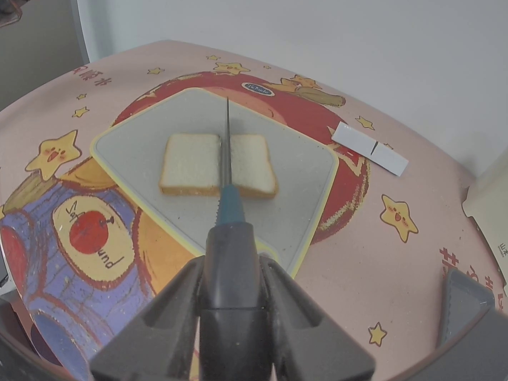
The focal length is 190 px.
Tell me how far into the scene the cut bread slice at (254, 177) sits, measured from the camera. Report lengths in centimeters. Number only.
17.2
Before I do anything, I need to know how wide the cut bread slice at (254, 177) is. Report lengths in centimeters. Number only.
4.0
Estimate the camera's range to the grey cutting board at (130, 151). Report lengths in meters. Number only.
0.192
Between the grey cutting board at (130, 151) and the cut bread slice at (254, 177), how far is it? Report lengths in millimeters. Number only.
139
